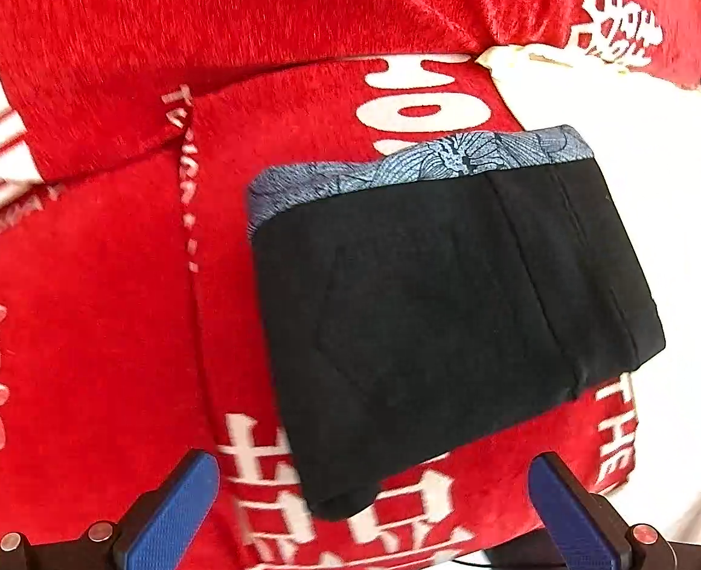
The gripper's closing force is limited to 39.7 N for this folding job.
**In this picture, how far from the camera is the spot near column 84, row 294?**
About 28.0 cm

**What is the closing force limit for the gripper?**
39.7 N

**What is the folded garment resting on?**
The folded garment is resting on red fabric with pale lettering.

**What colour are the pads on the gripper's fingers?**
The pads on the gripper's fingers are blue.

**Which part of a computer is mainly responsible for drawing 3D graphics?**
The graphics processor (GPU)

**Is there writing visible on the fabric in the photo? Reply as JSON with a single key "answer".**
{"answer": "yes"}

